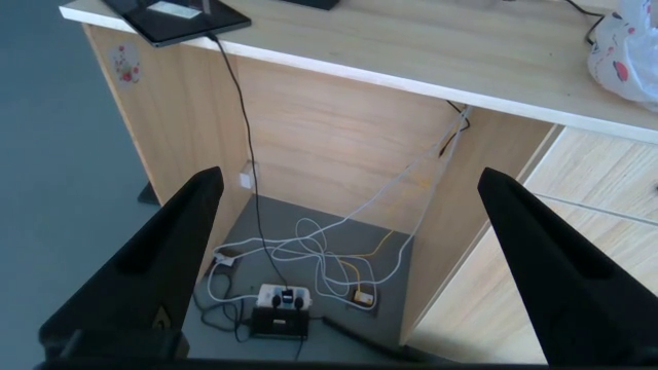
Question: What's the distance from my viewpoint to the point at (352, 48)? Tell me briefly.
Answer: About 1.7 ft from the camera.

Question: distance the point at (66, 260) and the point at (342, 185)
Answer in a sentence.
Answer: It comes to 3.7 ft.

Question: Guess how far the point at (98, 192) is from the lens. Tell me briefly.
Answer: Roughly 4.9 ft.

